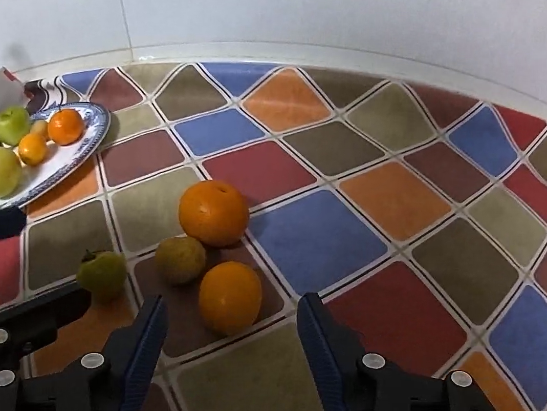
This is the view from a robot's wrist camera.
**Question:** Which is wider in real life, the small greenish fruit near (101, 272) or the large orange near (215, 214)?
**Answer:** the large orange

**Question:** in the frame, does the small greenish fruit near (101, 272) sit left or right of the green apple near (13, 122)?
**Answer:** right

**Question:** Tell me whether the large orange near (215, 214) needs to go down or up in the image to reach the green apple.
**Answer:** up

**Question:** If the robot picked up the large orange near (215, 214), would it need to carry it left or right to reach the small greenish fruit near (101, 272)?
**Answer:** left

